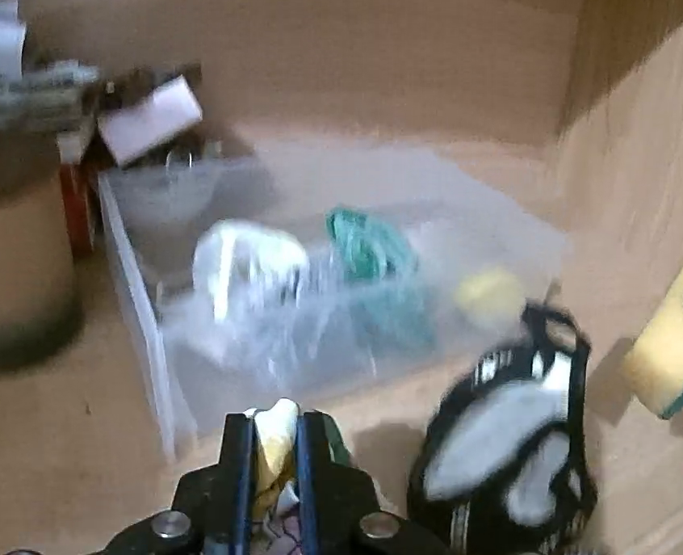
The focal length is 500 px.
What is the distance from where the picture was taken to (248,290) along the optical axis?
0.829 feet

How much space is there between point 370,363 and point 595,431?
14.7 centimetres

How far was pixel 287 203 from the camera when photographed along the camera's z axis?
354 mm

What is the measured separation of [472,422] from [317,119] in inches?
12.70

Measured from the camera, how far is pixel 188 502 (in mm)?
84

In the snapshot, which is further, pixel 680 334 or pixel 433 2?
pixel 433 2

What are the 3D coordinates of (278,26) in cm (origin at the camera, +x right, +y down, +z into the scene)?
(-4.8, -21.6, 38.5)

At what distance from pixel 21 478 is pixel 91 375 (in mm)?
75

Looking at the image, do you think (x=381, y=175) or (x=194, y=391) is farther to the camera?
(x=381, y=175)

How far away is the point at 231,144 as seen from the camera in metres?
0.43

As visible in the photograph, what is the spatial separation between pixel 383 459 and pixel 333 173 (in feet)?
0.69

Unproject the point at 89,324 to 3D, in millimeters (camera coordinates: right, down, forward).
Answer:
(-153, 28, 275)

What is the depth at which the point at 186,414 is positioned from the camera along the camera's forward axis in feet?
0.66

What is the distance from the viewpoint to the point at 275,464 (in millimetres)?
109

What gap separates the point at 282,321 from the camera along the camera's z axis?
0.646ft

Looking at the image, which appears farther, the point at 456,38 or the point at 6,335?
the point at 456,38

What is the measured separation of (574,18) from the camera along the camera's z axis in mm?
473

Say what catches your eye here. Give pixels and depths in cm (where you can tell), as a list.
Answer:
- floral cloth scrunchie (272, 464): 10.9 cm
- clear plastic bin (302, 298)
